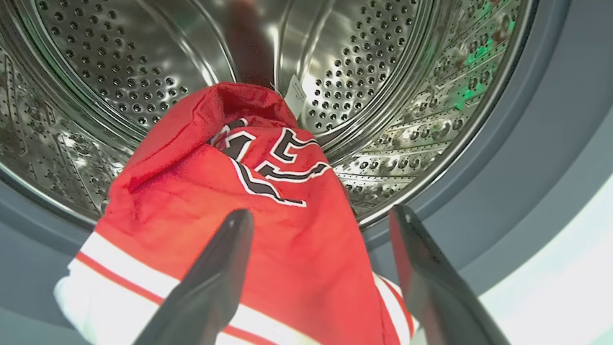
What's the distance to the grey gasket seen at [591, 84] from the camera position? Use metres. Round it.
Depth: 0.13 m.

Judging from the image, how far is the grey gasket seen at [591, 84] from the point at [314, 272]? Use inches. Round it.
Looks like 5 in.

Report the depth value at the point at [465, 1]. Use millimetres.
348 mm.

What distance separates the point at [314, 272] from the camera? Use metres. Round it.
0.13 m, roughly.

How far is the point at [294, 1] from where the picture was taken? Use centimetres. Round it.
Roughly 36 cm.

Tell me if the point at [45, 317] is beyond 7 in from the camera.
Nope.

